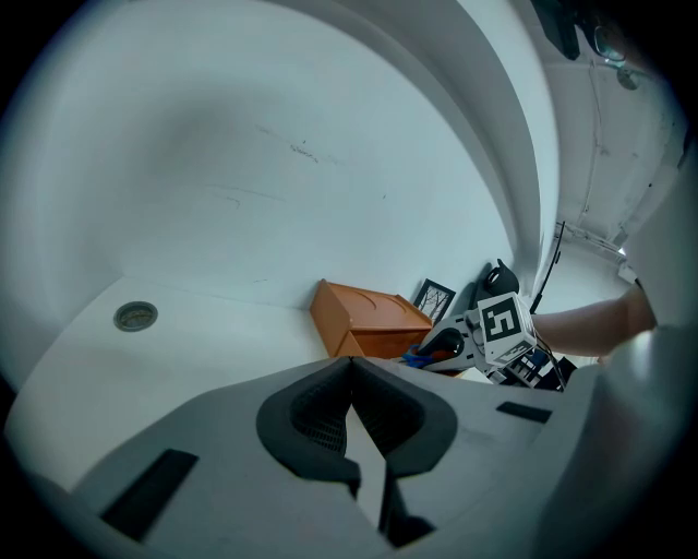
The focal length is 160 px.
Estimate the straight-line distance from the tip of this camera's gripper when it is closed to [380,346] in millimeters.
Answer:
226

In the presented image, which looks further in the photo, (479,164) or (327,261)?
(479,164)

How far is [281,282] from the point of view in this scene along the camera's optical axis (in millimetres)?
306

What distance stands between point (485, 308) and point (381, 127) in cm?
37.9

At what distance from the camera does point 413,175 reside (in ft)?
1.10

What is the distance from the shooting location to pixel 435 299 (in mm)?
509

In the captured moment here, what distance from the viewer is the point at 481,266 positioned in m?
0.72

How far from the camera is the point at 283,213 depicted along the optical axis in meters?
0.26

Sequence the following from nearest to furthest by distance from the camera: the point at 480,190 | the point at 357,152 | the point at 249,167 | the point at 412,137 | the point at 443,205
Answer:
the point at 249,167 → the point at 357,152 → the point at 412,137 → the point at 443,205 → the point at 480,190

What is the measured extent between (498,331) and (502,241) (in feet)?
3.09

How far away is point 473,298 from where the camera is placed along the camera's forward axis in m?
0.67

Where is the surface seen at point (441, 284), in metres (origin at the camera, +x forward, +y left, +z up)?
(0.577, -0.339, -0.022)

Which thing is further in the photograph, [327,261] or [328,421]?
[327,261]

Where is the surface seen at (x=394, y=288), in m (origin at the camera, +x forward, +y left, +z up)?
(0.460, -0.123, -0.029)

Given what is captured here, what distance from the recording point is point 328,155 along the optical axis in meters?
0.25

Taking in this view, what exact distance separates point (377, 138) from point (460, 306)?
2.763ft

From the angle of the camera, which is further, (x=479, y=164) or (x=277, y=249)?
(x=479, y=164)

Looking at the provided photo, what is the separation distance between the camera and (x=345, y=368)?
95mm

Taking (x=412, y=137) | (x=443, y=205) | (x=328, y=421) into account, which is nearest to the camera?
(x=328, y=421)

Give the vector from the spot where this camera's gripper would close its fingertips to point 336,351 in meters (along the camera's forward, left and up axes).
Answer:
(0.138, 0.031, -0.062)

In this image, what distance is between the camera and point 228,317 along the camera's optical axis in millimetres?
236

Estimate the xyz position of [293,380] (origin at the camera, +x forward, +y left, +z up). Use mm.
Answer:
(74, 29, -52)

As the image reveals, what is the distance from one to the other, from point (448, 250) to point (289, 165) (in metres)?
0.53

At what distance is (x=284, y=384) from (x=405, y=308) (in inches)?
15.10

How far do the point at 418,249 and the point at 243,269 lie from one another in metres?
0.42

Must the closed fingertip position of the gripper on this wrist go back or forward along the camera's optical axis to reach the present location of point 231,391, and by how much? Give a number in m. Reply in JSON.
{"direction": "back", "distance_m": 0.053}

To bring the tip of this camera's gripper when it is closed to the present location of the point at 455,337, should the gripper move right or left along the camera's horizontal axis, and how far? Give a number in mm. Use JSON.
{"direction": "right", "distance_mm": 184}
